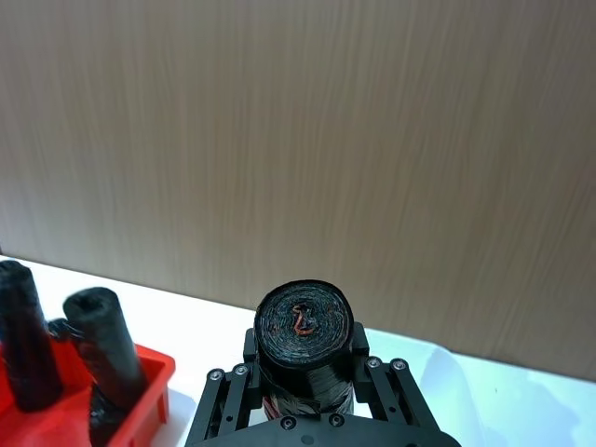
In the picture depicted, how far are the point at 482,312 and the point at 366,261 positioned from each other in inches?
6.48

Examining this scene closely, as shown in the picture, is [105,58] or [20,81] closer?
[105,58]

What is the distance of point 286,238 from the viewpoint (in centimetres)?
48.9

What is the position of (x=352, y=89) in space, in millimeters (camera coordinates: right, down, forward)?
(61, -145, 395)

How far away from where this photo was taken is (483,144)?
38.9 centimetres

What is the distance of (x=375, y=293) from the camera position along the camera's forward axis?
0.495 meters

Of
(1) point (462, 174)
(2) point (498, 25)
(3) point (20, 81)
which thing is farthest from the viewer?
(3) point (20, 81)

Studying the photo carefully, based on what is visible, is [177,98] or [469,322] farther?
[469,322]

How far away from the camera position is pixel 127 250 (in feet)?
1.824

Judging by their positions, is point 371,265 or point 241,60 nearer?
point 241,60

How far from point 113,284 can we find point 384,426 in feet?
1.855

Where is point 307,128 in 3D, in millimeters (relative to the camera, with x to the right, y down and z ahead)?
(13, -110, 422)

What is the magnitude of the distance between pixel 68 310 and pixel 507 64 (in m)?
0.448

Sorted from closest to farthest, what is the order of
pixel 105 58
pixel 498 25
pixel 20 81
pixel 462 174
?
pixel 498 25 < pixel 462 174 < pixel 105 58 < pixel 20 81

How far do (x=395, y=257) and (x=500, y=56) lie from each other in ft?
0.807

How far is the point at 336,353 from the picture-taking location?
128 millimetres

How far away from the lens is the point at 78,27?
430 mm

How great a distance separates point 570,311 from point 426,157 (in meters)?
0.266

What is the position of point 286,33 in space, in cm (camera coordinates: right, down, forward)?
(-1.0, -20.1, 38.6)

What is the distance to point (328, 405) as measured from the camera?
0.459 ft

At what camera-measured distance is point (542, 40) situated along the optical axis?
0.340 meters

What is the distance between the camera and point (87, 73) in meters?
0.451
